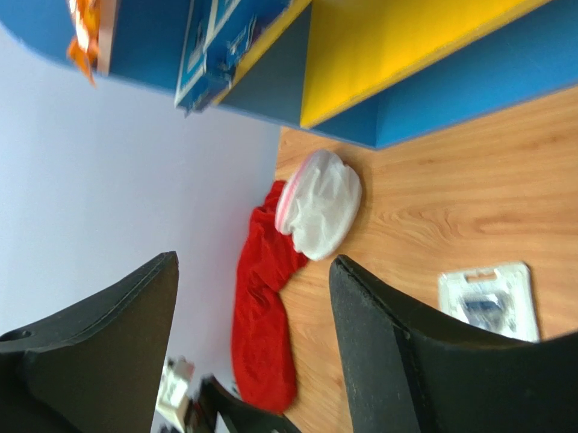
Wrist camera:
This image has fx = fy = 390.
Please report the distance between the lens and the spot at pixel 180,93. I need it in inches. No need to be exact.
17 in
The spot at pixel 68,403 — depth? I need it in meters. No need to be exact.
0.06 m
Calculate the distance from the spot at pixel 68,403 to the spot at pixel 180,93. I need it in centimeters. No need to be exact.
42 cm
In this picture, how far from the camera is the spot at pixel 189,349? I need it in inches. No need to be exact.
35 in
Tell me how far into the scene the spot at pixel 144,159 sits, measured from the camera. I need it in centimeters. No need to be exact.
85 cm
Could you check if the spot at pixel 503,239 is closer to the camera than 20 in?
Yes
